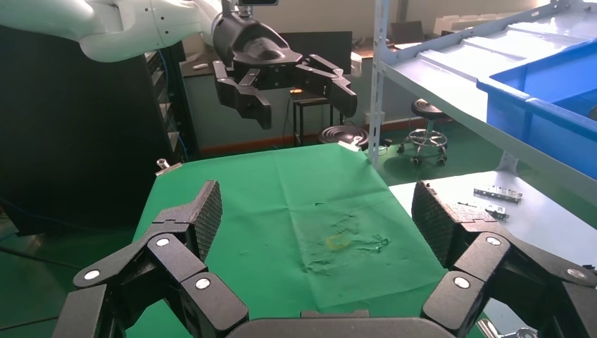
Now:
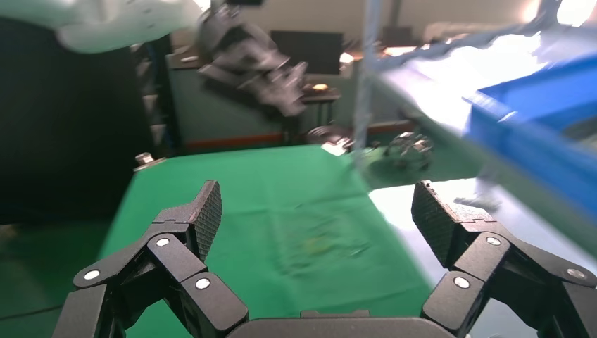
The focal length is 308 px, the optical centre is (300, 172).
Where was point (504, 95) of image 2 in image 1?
[524, 79]
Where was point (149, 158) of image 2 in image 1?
[166, 164]
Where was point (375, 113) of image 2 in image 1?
[386, 112]
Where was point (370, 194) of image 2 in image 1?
[391, 189]
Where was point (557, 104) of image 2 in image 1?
[580, 87]
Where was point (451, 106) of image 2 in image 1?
[467, 95]
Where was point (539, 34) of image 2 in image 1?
[554, 20]
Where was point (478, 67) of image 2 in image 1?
[493, 56]
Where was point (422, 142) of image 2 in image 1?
[436, 138]
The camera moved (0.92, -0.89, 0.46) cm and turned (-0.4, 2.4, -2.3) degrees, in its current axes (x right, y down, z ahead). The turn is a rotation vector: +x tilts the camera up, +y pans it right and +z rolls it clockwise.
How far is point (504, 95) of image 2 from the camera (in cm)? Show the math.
Match in image 1: (524, 79)
Lens distortion: small
With the camera's turn undone = (524, 79) rotated by (0.4, -2.4, 2.3) degrees = (509, 88)
Parallax in y = 88 - 95 = -7 px, too small to triangulate
Depth by eye: about 41.2 cm
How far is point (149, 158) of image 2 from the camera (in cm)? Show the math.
Match in image 1: (166, 164)
Lens distortion: small
With the camera's turn undone = (166, 164) rotated by (0.4, -2.4, 2.3) degrees = (151, 156)
Parallax in x = 151 - 149 = 2 px, too small to triangulate
Depth by eye: about 91.6 cm
